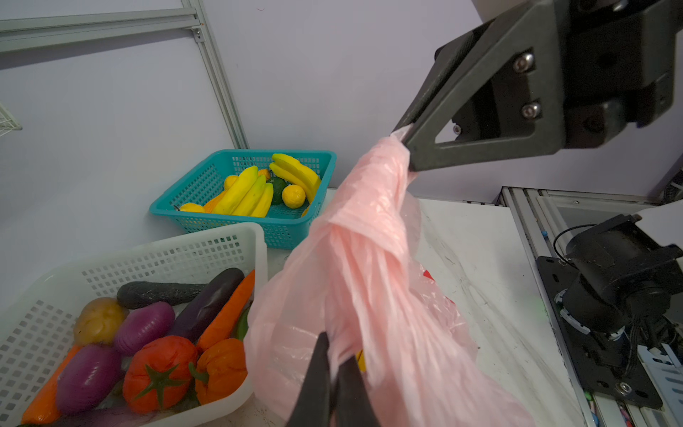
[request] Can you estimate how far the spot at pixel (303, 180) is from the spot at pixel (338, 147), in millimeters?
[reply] Somewhere around 140 millimeters.
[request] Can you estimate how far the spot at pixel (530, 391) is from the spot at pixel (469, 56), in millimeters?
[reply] Somewhere around 374 millimeters.
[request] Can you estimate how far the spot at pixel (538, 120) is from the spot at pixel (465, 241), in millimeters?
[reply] Somewhere around 412 millimeters.
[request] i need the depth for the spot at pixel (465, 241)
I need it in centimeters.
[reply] 47.8 centimeters.
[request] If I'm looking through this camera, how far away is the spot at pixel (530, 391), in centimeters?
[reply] Close to 29.4 centimeters.
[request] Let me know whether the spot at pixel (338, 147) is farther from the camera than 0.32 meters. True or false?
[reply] True
